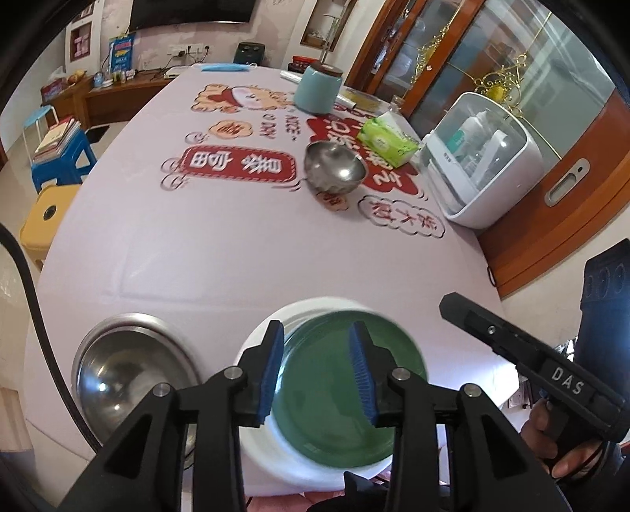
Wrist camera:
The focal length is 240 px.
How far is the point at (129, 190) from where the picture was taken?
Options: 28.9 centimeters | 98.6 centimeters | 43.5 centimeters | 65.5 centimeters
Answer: 28.9 centimeters
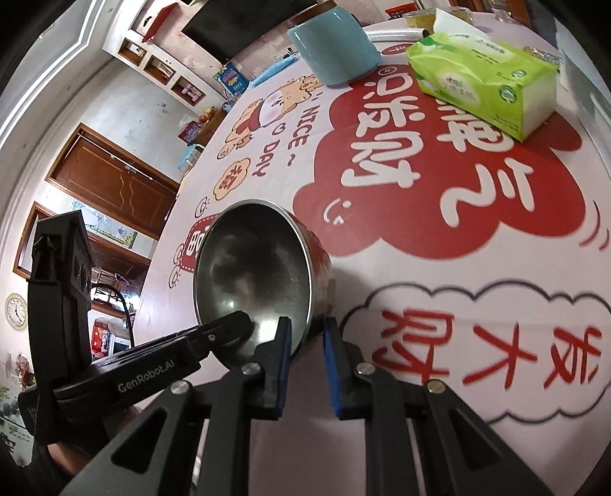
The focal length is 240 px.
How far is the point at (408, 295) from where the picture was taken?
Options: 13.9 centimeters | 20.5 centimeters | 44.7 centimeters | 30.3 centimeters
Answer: 13.9 centimeters
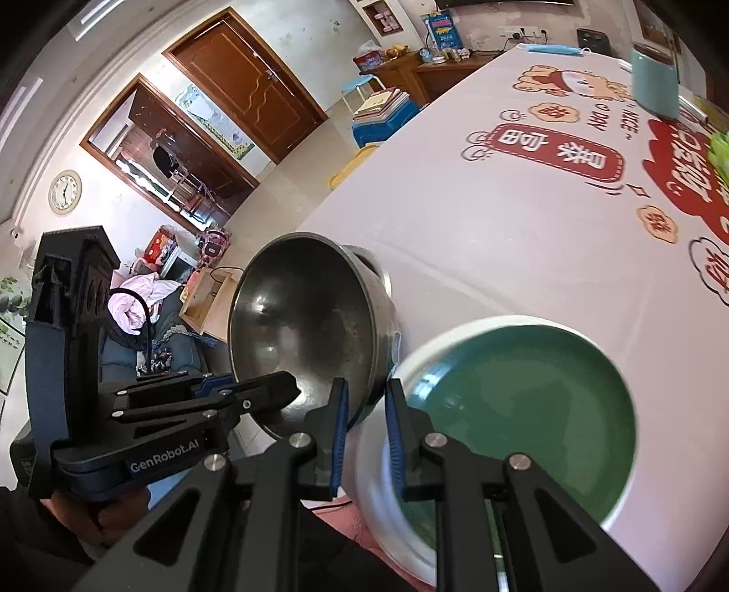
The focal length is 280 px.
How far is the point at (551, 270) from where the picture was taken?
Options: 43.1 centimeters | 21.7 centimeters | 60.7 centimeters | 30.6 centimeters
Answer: 21.7 centimeters
